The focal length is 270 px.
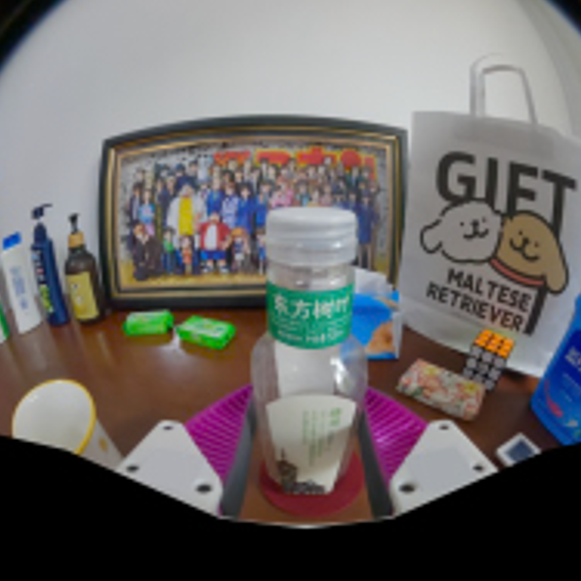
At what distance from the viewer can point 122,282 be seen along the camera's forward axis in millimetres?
456

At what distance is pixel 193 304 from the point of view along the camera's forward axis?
0.466 meters

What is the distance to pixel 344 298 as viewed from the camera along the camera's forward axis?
107 millimetres

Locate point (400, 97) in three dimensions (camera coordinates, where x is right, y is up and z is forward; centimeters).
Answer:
(23.7, 43.0, 44.6)

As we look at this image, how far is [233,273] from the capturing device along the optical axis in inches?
18.60

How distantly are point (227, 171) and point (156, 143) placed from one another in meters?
0.156

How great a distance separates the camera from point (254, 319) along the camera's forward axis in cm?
44.7

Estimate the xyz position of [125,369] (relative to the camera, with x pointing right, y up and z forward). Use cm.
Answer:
(-22.5, -10.7, 30.3)

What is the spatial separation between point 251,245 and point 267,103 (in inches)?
11.40

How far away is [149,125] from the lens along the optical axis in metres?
0.417

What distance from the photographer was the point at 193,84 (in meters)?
0.398

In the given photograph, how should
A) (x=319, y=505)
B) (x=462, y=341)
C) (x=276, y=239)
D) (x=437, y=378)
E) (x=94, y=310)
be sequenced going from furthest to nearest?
(x=94, y=310) → (x=462, y=341) → (x=437, y=378) → (x=319, y=505) → (x=276, y=239)

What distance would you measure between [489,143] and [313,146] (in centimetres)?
30.4

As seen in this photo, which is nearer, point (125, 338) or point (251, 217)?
point (125, 338)

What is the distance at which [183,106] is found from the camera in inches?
16.33

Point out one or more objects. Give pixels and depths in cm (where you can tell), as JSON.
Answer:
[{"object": "clear bottle", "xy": [310, 356]}, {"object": "white paper bag", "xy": [505, 224], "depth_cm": 25.1}]

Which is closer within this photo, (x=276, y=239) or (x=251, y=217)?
(x=276, y=239)

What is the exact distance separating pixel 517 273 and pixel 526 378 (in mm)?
158
